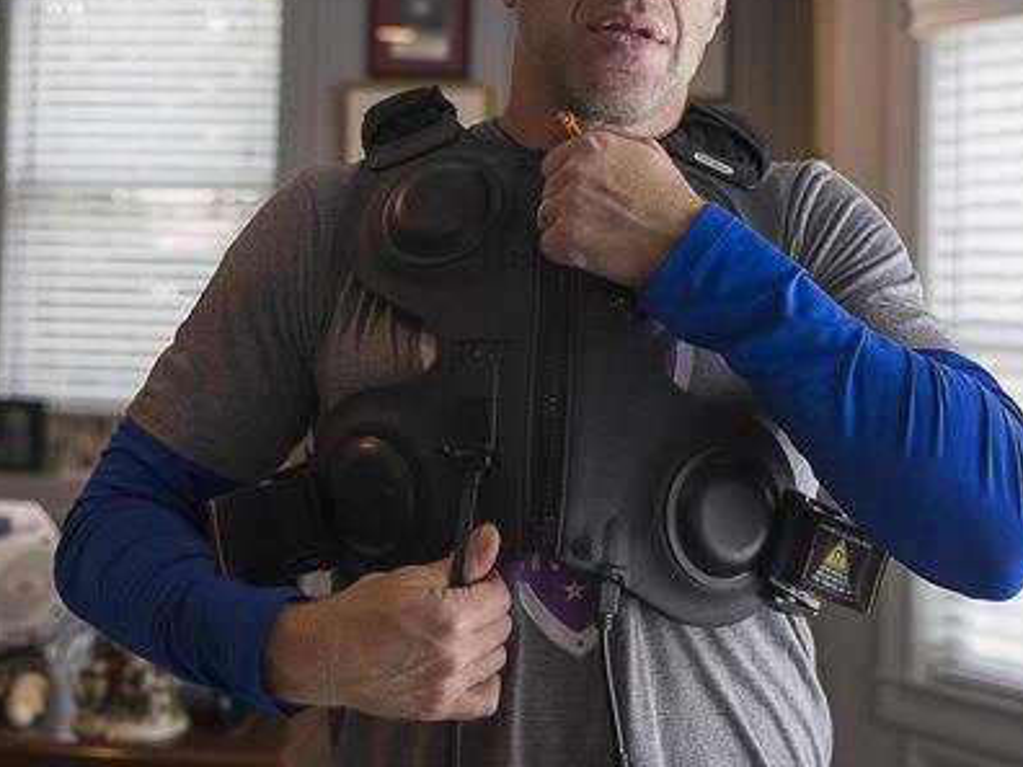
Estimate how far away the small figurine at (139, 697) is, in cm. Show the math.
Opposite edges: (74, 716), (189, 716)
Real size ≈ 19.6 cm
Apparent size = 189 - 74 = 115 px
Focal length ≈ 1380 px
Distance from the camera = focal length · real size / apparent size = 1380 · 19.6 / 115 = 235.2 cm
